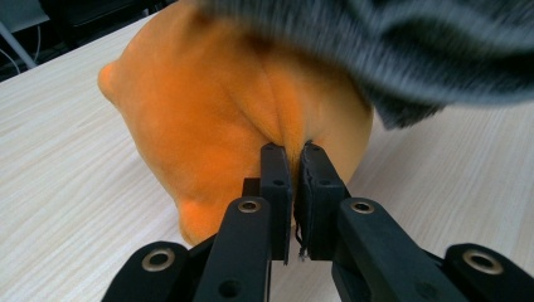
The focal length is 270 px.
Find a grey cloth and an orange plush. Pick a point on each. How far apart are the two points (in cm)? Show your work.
Grey cloth: pixel (411, 61), depth ≈ 9.4 cm
Orange plush: pixel (215, 92), depth ≈ 10.4 cm
Gap across the image ≈ 7.0 cm
Depth gap = 10.4 − 9.4 = 1.0 cm
Distance = √(gap across the image² + depth gap²) = √(7.0² + 1.0²) = 7.1 cm
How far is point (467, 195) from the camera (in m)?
0.175
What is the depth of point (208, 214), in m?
0.106
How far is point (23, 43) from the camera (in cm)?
159.6
